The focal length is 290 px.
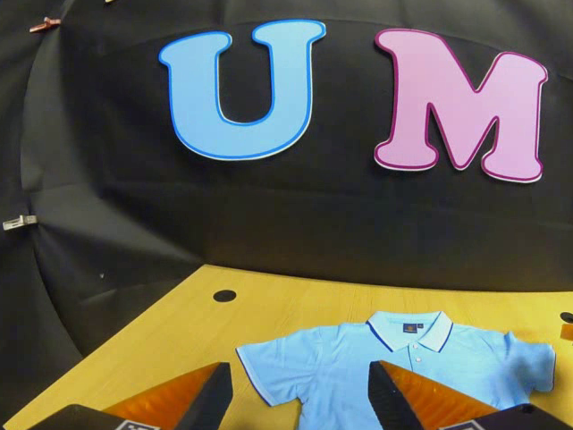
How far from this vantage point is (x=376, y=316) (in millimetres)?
503

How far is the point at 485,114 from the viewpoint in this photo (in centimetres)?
39.7

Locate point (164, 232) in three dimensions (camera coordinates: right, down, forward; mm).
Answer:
(-313, 47, 682)

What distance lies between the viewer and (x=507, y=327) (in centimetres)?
39.6

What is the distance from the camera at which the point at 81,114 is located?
1.880ft

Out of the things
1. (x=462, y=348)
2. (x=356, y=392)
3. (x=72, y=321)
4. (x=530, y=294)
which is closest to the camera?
(x=356, y=392)

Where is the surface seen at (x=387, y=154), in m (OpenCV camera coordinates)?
(0.177, -0.126, 0.476)

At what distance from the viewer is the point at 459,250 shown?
523 mm

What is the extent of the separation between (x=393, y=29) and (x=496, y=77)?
21.2cm

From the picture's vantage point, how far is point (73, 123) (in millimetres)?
579

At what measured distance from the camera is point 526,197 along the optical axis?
1.413 ft

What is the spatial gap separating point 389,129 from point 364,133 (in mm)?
46

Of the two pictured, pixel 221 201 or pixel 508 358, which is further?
pixel 221 201

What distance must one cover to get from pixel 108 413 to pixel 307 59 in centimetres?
55.6

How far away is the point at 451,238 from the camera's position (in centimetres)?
51.5

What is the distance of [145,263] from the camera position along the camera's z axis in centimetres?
69.8

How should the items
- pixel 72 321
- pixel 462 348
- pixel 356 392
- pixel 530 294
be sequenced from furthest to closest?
1. pixel 72 321
2. pixel 530 294
3. pixel 462 348
4. pixel 356 392

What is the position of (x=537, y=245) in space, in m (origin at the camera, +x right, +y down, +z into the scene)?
(0.567, 0.062, 0.459)

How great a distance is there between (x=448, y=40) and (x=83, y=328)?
114.4cm

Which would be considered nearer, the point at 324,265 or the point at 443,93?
the point at 443,93

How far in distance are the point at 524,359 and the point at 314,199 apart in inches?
21.32

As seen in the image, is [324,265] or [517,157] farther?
[324,265]

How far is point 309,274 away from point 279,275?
0.078 metres
